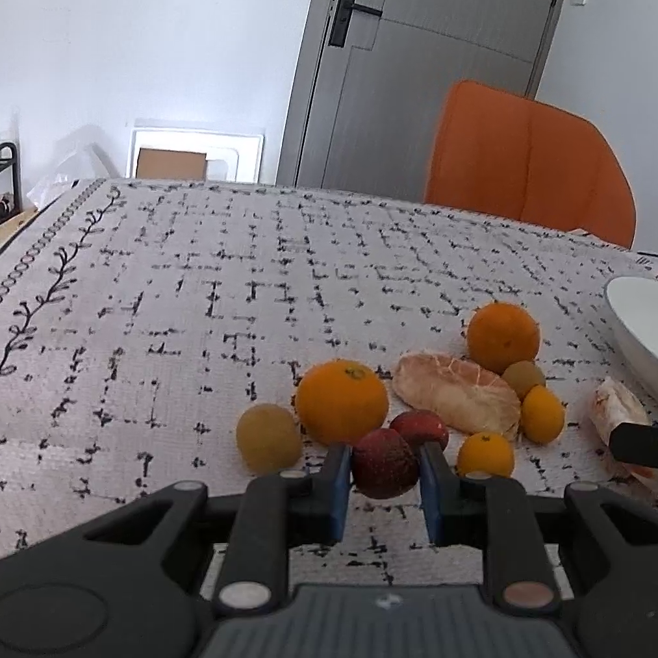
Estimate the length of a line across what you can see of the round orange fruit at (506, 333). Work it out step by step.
Physical size: about 4.3 cm
Edge pixels: (468, 350), (535, 321)
Size in the image = sqrt((535 - 468)^2 + (350 - 321)^2) = 73 px
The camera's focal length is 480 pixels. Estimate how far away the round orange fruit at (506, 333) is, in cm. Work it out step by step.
Distance from the camera = focal length * physical size / size in the image = 480 * 4.3 / 73 = 28.3 cm
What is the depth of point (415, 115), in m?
1.616
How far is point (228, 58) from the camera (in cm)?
135.5
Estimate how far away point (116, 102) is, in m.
1.325
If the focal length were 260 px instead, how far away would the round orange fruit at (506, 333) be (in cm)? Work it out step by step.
Distance from the camera = focal length * physical size / size in the image = 260 * 4.3 / 73 = 15.3 cm
